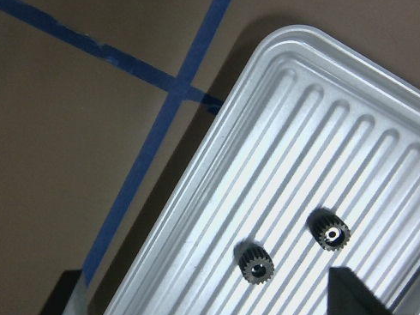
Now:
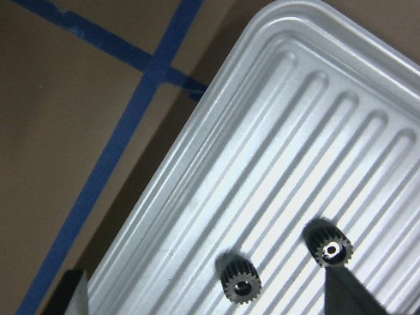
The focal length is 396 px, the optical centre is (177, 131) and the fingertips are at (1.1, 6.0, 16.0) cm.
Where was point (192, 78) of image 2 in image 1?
[209, 95]
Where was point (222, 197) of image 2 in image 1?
[238, 194]
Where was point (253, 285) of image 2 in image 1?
[267, 267]
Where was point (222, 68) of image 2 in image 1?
[235, 86]
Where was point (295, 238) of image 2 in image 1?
[301, 225]
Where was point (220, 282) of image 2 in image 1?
[239, 267]
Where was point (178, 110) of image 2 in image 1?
[198, 122]
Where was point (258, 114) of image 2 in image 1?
[265, 122]
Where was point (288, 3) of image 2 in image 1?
[287, 30]
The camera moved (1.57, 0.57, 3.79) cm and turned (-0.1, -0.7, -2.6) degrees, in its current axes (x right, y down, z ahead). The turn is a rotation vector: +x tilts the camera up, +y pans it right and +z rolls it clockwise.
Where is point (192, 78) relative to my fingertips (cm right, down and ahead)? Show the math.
In image 1: (209, 95)
Lens distortion: small
With the camera's turn undone = (209, 95) rotated by (0.1, 0.7, 2.6) degrees = (215, 96)
Disparity in x = 215 - 192 = 23 px
Pixels from centre = 215 - 177 = 38 px
Depth = (focal length · move right - pixels from centre · move ahead) / disparity = (396 · 1.57 - 38 · 3.79) / 23 = (621.72 - 144.02) / 23 = 477.7 / 23 = 20.8 cm
Right of the camera = (x - centre x) · depth / focal length = (192 - 177) · 20.8 / 396 = 0.8 cm
Down from the camera = (y - centre y) · depth / focal length = (78 - 131) · 20.8 / 396 = -2.8 cm
From the fingertips = (right, down, depth) - fingertips = (0.8, -2.8, 20.8) - (1.1, 6.0, 16.0) = (-0.3, -8.8, 4.8) cm
Between the fingers? no
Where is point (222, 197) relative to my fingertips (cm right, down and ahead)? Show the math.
In image 1: (238, 194)
Lens distortion: small
With the camera's turn undone = (238, 194) rotated by (0.1, 0.7, 2.6) degrees = (240, 196)
Disparity in x = 240 - 222 = 18 px
Pixels from centre = 240 - 177 = 63 px
Depth = (focal length · move right - pixels from centre · move ahead) / disparity = (396 · 1.57 - 63 · 3.79) / 18 = (621.72 - 238.77) / 18 = 382.95 / 18 = 21.3 cm
Right of the camera = (x - centre x) · depth / focal length = (222 - 177) · 21.3 / 396 = 2.4 cm
Down from the camera = (y - centre y) · depth / focal length = (197 - 131) · 21.3 / 396 = 3.5 cm
From the fingertips = (right, down, depth) - fingertips = (2.4, 3.5, 21.3) - (1.1, 6.0, 16.0) = (1.3, -2.5, 5.3) cm
Between the fingers? no
